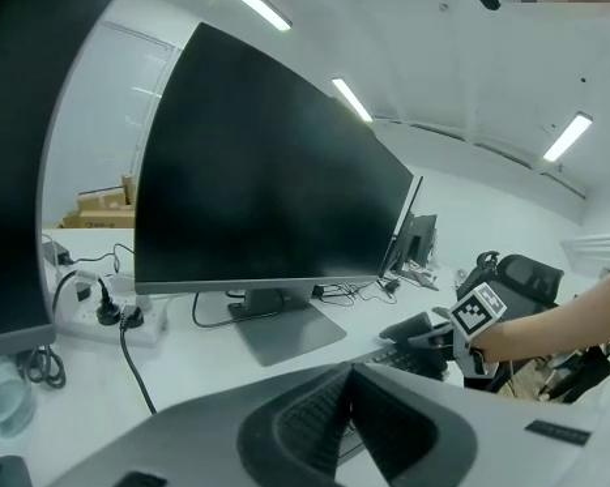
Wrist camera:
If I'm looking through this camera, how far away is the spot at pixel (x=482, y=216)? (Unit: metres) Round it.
around 2.77 m
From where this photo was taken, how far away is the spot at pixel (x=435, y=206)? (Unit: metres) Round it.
around 3.33 m
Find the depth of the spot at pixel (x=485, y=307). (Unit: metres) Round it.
around 0.22 m
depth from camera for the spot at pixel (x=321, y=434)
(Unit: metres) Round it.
around 0.07 m
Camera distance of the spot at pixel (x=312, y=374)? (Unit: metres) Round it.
around 0.08 m
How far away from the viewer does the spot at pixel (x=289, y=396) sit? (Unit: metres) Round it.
around 0.06 m
